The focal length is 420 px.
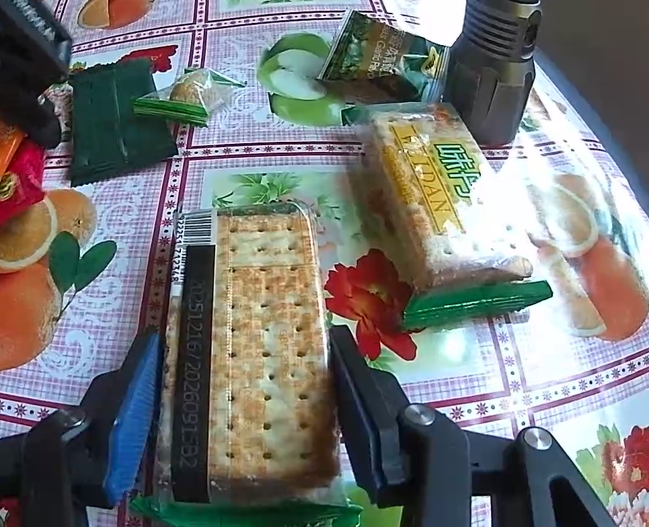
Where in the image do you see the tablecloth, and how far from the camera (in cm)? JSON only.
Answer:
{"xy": [448, 380], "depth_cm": 12.7}

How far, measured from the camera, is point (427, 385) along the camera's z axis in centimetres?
12.5

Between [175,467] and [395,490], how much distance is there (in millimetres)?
53

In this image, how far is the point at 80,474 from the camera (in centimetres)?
5.8

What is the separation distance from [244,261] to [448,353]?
73 mm

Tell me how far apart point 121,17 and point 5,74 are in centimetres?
17.1

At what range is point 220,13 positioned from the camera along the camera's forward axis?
0.760 feet

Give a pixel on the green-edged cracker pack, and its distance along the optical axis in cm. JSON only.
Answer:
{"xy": [253, 360], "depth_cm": 10.5}

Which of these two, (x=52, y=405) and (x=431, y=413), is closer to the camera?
(x=431, y=413)

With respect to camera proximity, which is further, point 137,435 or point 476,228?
point 476,228

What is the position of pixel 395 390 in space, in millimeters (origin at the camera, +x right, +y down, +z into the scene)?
(17, 30, 94)

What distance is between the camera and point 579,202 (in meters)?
0.175

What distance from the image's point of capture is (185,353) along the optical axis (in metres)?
0.104

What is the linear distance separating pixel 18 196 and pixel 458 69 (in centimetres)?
20.8

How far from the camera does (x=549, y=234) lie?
165 mm

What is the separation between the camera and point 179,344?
10.5 cm

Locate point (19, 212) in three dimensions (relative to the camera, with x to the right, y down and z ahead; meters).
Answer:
(-0.131, -0.021, 0.144)

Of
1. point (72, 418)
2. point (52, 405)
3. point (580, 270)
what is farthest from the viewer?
point (580, 270)

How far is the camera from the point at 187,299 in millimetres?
112
